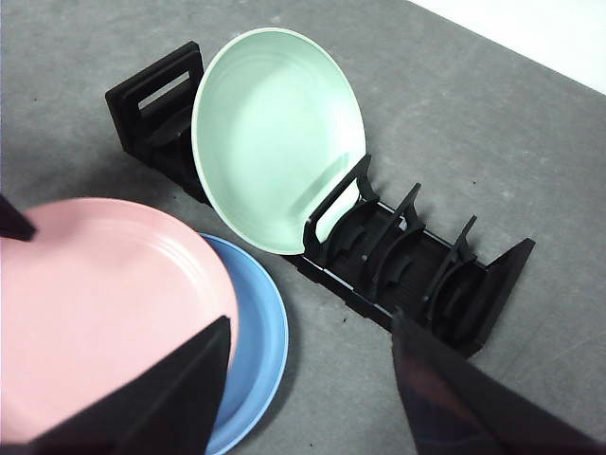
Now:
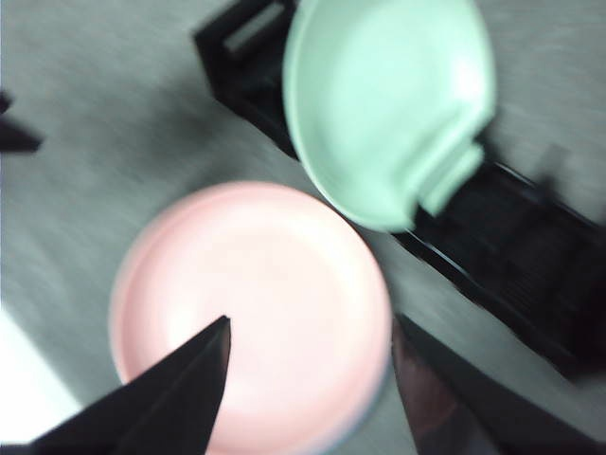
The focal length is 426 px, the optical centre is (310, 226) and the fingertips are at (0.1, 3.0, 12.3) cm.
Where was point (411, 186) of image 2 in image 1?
[305, 219]
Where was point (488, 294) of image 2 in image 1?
[368, 303]
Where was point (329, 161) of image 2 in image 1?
[234, 200]
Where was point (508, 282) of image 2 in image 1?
[384, 292]
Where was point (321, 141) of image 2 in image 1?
[226, 183]
